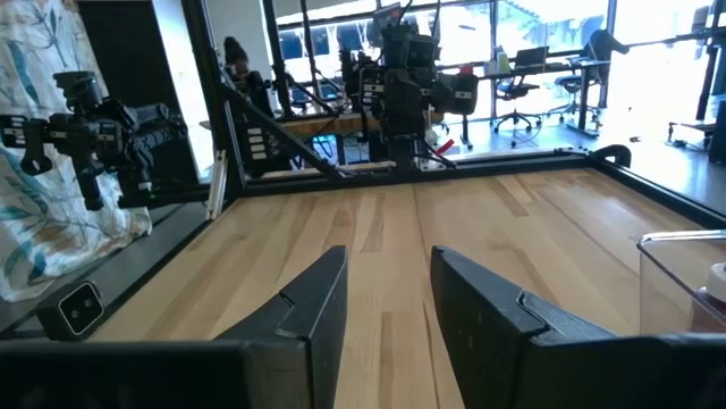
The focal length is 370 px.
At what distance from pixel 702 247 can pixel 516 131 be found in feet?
14.66

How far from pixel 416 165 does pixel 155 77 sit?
218.5 centimetres

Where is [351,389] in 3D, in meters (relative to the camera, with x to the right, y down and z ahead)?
(-0.008, 0.147, 0.291)

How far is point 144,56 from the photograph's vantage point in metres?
2.25

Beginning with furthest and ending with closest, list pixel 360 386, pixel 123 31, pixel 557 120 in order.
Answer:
pixel 557 120 > pixel 123 31 > pixel 360 386

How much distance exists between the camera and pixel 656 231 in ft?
1.52

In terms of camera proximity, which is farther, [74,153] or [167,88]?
[167,88]

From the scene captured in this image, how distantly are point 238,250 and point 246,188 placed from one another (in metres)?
0.26

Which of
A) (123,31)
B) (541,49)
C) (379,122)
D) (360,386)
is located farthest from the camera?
(541,49)

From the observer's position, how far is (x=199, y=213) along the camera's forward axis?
0.73 m

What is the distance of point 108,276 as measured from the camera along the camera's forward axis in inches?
19.76

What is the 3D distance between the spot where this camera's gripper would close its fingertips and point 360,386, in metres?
0.22

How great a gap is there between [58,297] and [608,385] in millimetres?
496

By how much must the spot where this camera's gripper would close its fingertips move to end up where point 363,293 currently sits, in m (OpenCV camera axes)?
(-0.008, 0.082, 0.303)

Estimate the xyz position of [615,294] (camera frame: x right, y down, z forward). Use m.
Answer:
(0.250, 0.089, 0.359)

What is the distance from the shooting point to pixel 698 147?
126.49 inches

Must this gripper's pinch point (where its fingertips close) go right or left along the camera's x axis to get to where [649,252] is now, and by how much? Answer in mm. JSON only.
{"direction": "right", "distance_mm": 186}

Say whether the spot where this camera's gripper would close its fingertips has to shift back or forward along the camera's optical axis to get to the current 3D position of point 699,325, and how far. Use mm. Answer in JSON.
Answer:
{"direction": "forward", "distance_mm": 120}

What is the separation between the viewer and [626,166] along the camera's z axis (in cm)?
68.6

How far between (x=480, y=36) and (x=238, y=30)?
2.60 m

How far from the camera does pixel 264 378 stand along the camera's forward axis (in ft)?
0.13

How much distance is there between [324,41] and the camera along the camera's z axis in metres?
4.56

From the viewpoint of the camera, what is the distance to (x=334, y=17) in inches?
174.76

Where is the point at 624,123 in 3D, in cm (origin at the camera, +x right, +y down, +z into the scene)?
(288.9, -87.8, 401.3)

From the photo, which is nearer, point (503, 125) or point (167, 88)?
point (167, 88)

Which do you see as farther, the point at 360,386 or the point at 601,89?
the point at 601,89

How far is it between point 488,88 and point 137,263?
4.49 meters
